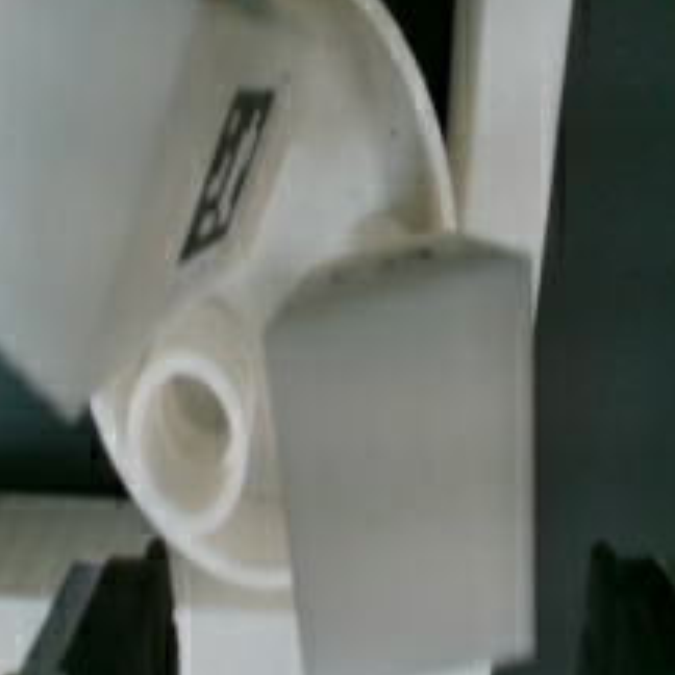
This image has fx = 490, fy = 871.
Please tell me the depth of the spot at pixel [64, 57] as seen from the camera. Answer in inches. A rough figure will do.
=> 2 inches
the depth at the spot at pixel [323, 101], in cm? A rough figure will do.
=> 14 centimeters
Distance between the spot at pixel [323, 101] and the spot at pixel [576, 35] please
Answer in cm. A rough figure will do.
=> 7 centimeters
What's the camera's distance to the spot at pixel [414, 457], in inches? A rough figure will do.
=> 3 inches
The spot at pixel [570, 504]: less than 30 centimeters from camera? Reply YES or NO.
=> YES
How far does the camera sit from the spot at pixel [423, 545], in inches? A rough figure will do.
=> 3 inches
